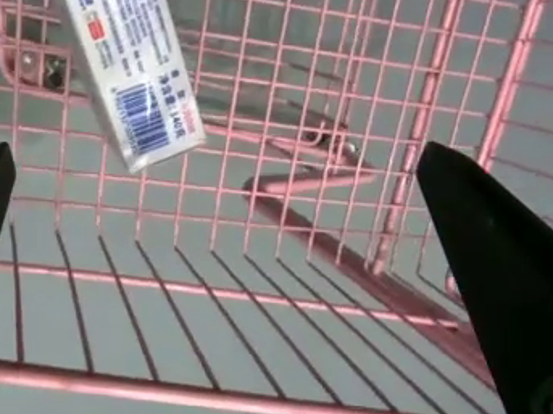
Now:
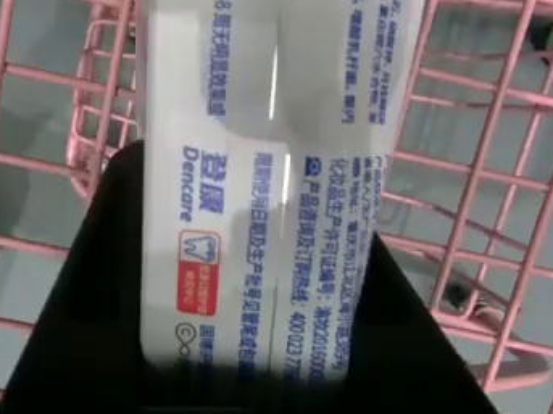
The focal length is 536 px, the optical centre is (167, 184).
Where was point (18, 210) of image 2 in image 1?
out of view
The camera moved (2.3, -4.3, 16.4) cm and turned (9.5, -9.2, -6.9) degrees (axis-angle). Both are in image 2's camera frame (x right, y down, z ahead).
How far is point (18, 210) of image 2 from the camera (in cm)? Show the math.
Match in image 1: out of view, so can't triangulate
Depth by eye ~ 78.0 cm
